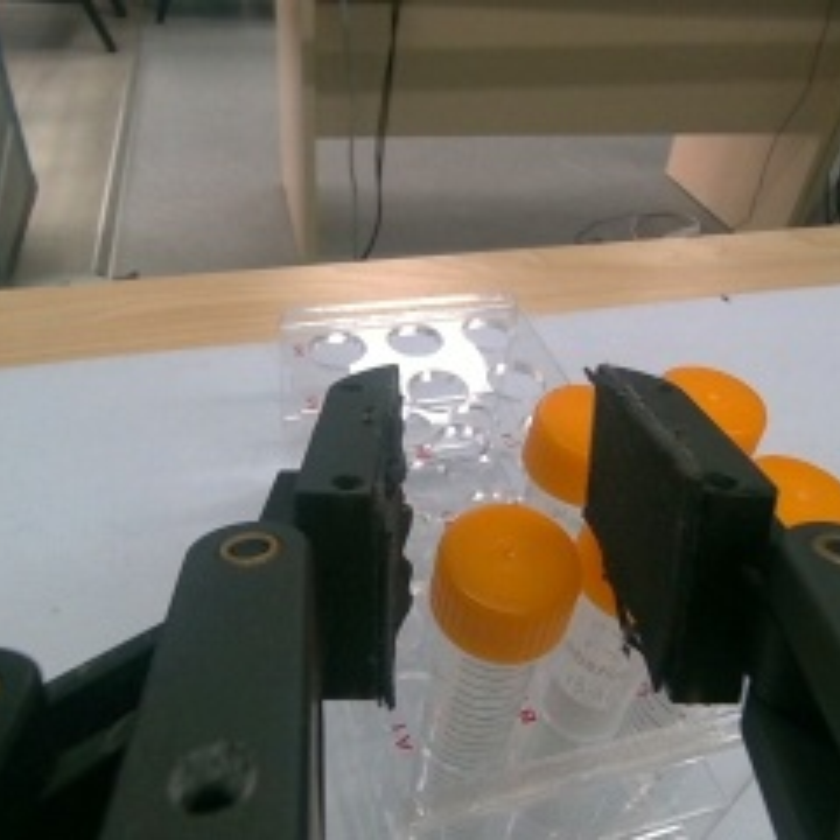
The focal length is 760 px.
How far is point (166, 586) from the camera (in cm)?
24.2
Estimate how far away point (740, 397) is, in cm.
13.6
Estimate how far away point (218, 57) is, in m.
2.86
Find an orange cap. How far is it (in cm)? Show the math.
Location: (505, 586)
Opposite edges: (438, 561), (571, 605)
Apparent size = sqrt((571 - 438)^2 + (605 - 561)^2) = 140 px
Real size: about 1.9 cm
Depth = focal length * real size / apparent size = 760 * 1.9 / 140 = 10.3 cm
